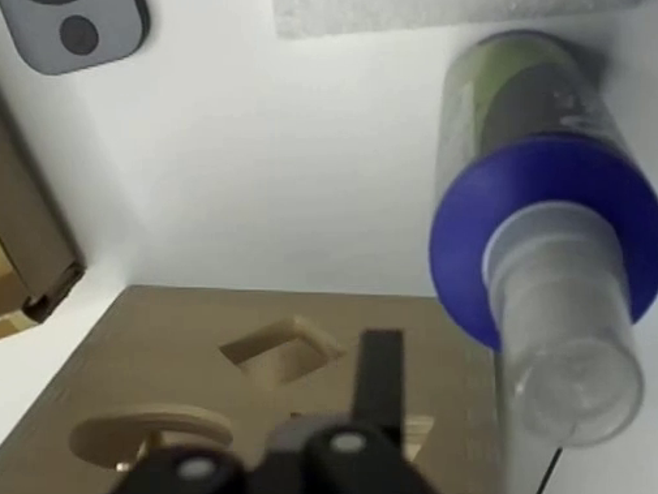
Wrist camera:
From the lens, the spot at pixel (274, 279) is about 14.3 inches away.
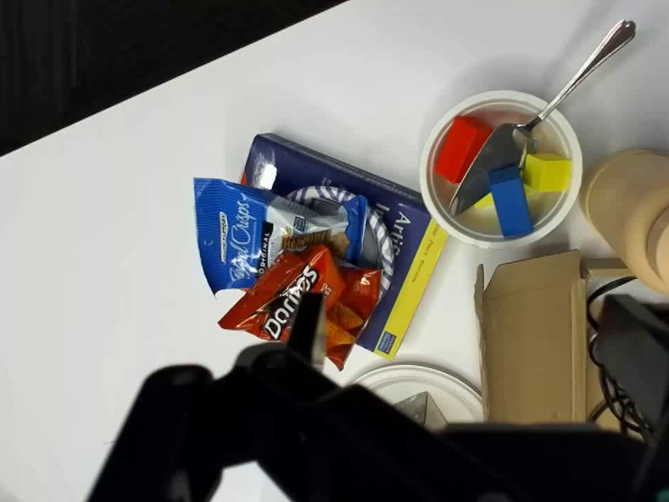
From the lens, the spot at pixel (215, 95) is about 24.6 inches away.
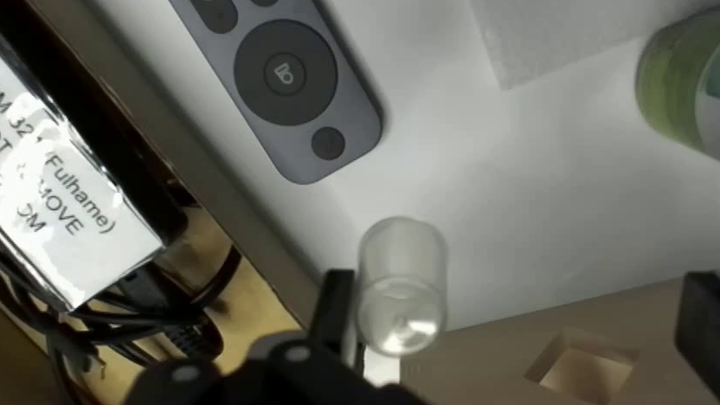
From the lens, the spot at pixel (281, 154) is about 9.9 inches away.
